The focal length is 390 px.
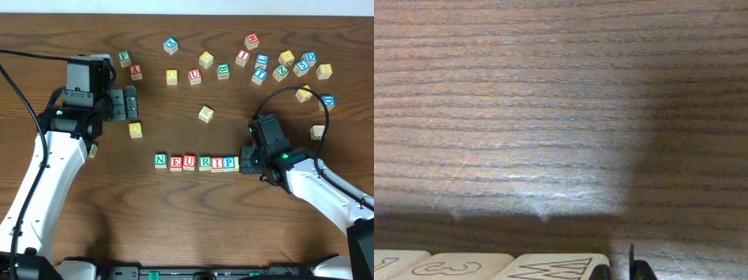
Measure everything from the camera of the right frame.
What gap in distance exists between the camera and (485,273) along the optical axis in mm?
109

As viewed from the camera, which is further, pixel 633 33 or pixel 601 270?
pixel 633 33

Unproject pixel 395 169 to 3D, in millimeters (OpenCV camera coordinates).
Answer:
(-54, 10, 137)

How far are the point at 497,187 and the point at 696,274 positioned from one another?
2.63 inches

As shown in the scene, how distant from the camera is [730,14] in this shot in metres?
0.104

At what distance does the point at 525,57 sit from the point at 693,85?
0.051 metres

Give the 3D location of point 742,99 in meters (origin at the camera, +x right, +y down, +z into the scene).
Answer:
(0.051, -0.011, 0.104)

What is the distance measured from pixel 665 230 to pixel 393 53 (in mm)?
104

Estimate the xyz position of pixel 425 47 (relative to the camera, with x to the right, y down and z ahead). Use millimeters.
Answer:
(-43, -30, 132)

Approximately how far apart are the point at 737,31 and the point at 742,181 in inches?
1.66

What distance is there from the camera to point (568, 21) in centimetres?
11.8

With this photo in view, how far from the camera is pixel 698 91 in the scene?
108 mm

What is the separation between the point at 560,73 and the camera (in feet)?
0.391

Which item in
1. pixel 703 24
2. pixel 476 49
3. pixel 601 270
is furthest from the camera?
pixel 476 49

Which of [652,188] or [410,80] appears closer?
[652,188]

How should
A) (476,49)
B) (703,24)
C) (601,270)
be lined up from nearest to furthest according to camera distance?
(601,270)
(703,24)
(476,49)

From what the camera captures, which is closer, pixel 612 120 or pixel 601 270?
pixel 601 270

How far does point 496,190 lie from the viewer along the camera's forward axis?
0.127 m

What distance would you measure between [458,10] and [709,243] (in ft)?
0.344

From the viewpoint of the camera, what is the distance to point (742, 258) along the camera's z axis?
10.5cm

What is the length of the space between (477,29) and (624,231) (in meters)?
0.077

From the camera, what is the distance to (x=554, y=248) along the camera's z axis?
0.399ft

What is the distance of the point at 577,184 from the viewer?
11.9cm
